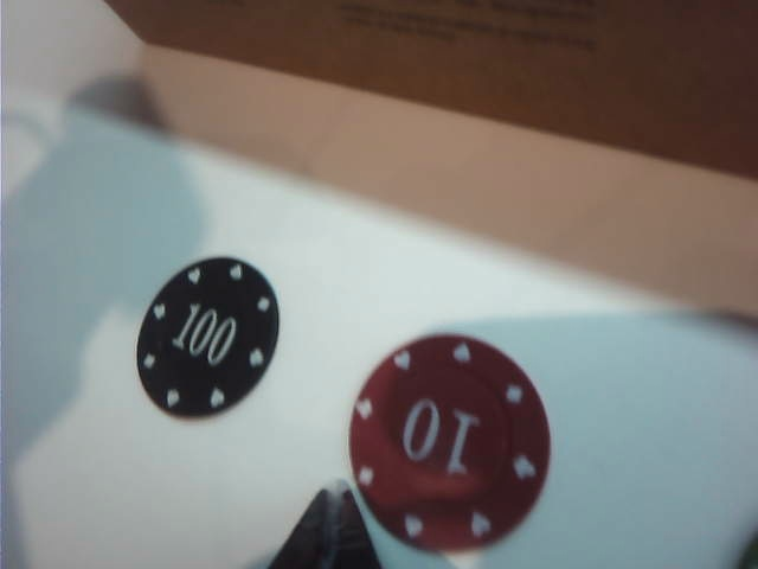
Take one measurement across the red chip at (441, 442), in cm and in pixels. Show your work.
True size ~ 3.9 cm
Edges: (349, 442), (548, 442)
Size in pixels = 548 - 349 = 199 px
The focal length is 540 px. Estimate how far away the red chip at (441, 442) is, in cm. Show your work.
Distance = focal length * true size / size in pixels = 540 * 3.9 / 199 = 10.6 cm
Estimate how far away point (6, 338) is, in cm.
15.5
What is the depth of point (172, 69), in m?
0.167
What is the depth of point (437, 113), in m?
0.129
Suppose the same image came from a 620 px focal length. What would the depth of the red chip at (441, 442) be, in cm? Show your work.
Distance = focal length * true size / size in pixels = 620 * 3.9 / 199 = 12.2 cm
